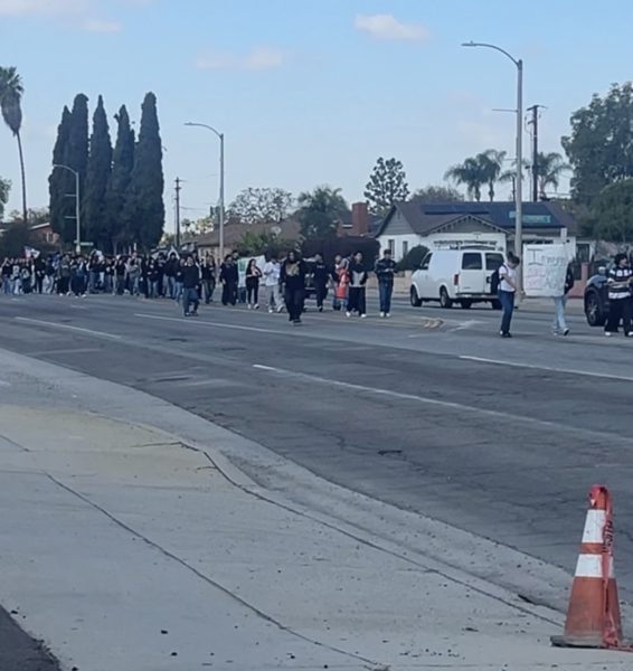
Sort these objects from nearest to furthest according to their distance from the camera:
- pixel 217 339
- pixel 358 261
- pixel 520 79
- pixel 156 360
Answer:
pixel 156 360, pixel 217 339, pixel 358 261, pixel 520 79

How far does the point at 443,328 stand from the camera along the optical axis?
106 feet

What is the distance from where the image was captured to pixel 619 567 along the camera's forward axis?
971cm

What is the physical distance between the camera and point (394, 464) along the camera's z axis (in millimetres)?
13953

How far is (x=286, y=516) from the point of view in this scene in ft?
37.4

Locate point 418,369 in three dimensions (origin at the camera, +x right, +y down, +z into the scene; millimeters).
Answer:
(1500, 500, 22469)

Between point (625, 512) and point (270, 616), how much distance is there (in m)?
4.27

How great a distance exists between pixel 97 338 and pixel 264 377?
33.0 feet

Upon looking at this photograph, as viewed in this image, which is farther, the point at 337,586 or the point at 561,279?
the point at 561,279

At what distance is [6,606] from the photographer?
7.85m

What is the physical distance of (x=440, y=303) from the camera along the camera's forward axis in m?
47.1

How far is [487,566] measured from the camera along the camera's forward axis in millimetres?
9961

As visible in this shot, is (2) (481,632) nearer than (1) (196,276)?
Yes

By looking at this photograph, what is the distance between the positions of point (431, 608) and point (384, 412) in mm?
9109

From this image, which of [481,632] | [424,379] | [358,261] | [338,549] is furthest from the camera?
[358,261]

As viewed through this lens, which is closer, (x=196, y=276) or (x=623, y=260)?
(x=623, y=260)

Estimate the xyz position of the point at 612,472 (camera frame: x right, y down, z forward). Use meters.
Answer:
(2.51, 1.16, 13.02)

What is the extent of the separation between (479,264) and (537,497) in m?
33.6

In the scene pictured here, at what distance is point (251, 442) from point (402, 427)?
1690mm

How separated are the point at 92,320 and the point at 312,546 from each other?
2904 centimetres

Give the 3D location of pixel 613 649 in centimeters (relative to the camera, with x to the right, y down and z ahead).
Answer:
(142, 150, 734)

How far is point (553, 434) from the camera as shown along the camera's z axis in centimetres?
1530

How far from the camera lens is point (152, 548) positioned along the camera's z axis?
382 inches
